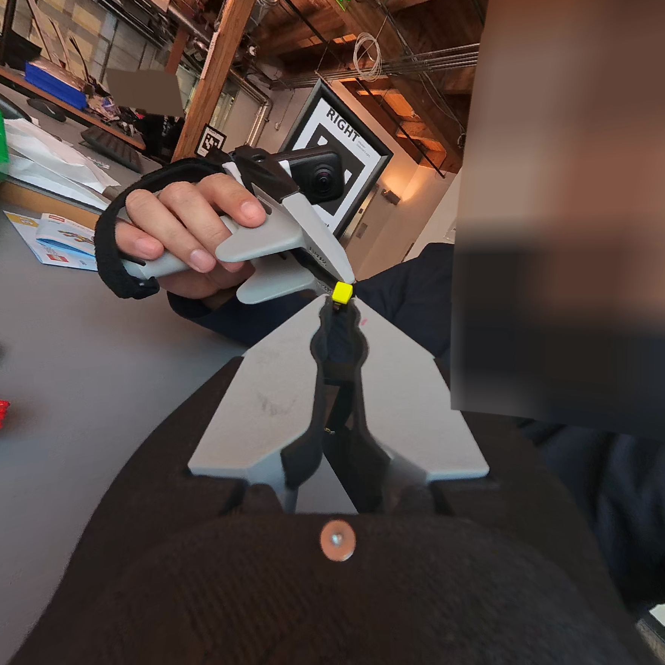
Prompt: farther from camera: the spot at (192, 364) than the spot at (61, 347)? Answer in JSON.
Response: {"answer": true}

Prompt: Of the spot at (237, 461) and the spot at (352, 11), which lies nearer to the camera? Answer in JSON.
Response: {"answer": "spot at (237, 461)"}

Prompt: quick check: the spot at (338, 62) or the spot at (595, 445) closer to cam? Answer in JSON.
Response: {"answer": "spot at (595, 445)"}

